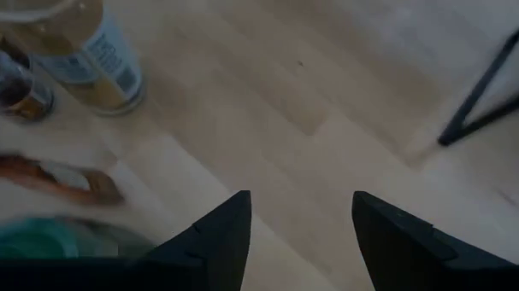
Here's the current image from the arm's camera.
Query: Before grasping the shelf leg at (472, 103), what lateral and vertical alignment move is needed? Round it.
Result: Getting the TCP in line with the shelf leg at (472, 103) takes 20 centimetres right and 0 centimetres up.
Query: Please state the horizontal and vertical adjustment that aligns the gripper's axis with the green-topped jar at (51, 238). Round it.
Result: Pointing the fingers straight at the green-topped jar at (51, 238) calls for a shift of 11 centimetres left and 2 centimetres down.
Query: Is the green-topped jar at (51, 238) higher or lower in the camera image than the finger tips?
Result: In the camera image, the green-topped jar at (51, 238) appears lower than the finger tips.
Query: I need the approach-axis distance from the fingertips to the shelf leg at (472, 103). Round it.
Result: Depth-wise, along the approach, the shelf leg at (472, 103) lies in front of the fingers by 20 centimetres.
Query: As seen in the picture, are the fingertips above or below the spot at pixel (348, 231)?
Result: The fingertips appear above the spot at pixel (348, 231) in the picture.
